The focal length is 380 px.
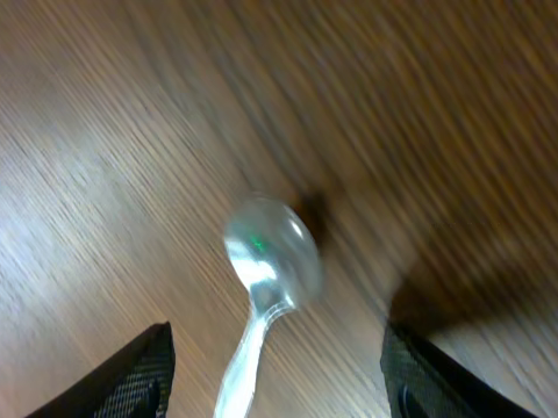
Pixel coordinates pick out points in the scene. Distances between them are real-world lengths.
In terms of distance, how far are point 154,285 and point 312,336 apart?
0.06m

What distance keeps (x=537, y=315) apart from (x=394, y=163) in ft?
0.15

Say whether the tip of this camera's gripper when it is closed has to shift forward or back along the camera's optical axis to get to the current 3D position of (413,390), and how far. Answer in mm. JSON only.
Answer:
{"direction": "back", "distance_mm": 20}

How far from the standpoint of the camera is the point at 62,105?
0.395ft

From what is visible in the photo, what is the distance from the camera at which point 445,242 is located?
3.41 inches

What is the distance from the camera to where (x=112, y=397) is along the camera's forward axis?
0.06m

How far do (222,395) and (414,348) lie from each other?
0.07 meters

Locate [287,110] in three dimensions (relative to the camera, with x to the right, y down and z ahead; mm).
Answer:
(2, -24, 93)

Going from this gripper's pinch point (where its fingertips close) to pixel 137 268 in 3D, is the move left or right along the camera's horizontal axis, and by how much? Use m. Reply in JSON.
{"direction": "left", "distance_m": 0.047}

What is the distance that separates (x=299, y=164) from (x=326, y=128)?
0.037 ft

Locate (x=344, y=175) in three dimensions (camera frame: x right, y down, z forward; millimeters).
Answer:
(16, -8, 92)

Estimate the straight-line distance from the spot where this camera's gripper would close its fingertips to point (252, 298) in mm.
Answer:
17

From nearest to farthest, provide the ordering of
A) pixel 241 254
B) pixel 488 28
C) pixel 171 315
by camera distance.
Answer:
pixel 488 28, pixel 241 254, pixel 171 315

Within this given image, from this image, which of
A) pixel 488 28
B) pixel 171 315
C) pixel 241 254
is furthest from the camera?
pixel 171 315

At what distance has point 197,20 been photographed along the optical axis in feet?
0.32

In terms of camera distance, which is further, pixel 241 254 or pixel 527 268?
pixel 241 254

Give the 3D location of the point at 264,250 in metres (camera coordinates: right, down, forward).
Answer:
(-0.004, 0.011, 0.098)

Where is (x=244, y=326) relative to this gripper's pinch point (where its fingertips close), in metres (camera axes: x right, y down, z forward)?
(-0.010, 0.002, 0.019)

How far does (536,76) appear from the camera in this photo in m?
0.07

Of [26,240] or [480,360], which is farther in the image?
[26,240]

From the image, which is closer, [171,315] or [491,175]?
[491,175]

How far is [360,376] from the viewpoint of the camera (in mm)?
104

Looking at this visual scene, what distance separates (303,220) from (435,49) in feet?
0.16

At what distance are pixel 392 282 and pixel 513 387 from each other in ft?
0.12

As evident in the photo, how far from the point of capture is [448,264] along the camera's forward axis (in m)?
0.09

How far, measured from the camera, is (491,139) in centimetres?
7.8

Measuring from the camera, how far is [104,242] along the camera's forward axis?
0.13 meters
